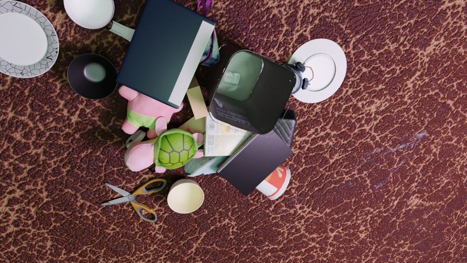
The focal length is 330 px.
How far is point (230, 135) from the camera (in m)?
0.99
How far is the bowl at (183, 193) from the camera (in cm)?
110.7
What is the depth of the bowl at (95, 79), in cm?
90.0
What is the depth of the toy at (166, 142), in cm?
95.6
